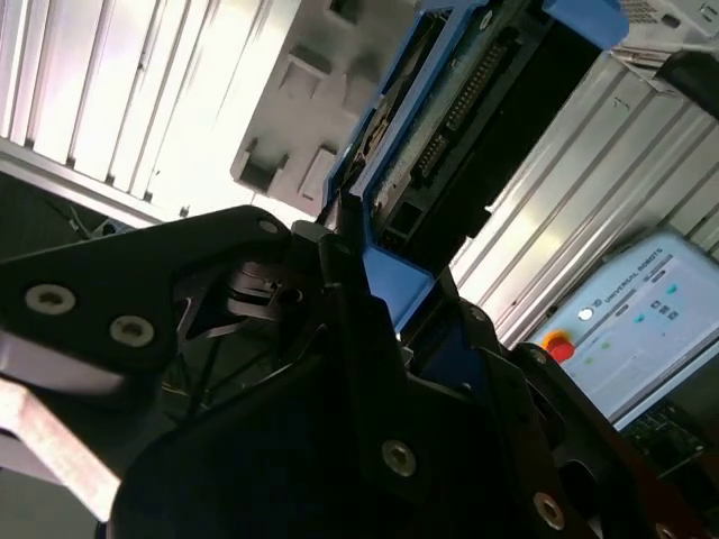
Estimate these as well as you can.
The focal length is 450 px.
Input: If I'm looking through this camera, how far away is the disk at (x=472, y=100)?
Output: 0.113 metres.
Input: the depth at the surface at (x=642, y=181)?
Output: 0.479 metres.
Input: Where along the depth axis is the surface at (x=300, y=240), counting from the camera?
Output: 0.114 metres.
